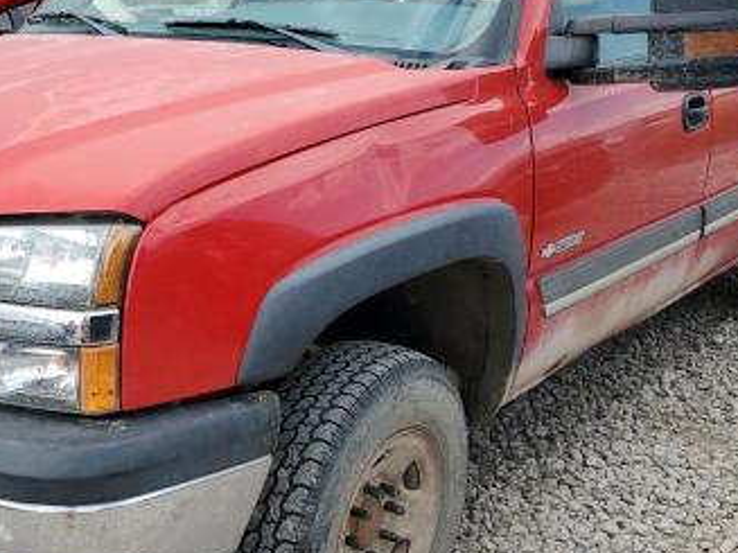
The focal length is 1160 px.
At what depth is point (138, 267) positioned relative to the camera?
190 cm

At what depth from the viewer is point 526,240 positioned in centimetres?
286

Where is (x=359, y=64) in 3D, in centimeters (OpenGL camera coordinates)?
(-2, 48, -268)

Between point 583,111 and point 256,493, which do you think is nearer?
point 256,493

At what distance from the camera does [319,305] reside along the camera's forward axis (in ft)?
7.16

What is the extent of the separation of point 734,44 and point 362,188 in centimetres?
99

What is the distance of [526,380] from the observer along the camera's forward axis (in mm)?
3130

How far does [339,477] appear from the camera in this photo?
231 centimetres

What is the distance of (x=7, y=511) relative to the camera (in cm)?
185

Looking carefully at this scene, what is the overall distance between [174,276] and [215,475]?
363mm

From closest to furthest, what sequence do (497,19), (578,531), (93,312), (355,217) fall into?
(93,312) < (355,217) < (497,19) < (578,531)

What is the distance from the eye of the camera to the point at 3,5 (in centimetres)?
389

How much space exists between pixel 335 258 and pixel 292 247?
0.11 metres

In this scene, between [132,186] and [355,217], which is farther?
[355,217]

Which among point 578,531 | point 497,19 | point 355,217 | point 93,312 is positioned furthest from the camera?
point 578,531

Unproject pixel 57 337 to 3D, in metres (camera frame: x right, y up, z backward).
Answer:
(-0.51, -0.10, -1.85)

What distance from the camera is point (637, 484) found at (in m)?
3.74

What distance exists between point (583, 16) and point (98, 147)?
1.54m

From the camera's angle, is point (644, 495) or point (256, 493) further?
point (644, 495)

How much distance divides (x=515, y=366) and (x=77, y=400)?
136 centimetres

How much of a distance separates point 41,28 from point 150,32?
46 centimetres

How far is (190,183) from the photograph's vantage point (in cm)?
200

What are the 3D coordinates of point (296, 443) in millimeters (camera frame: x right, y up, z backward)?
(-142, -329, -2284)
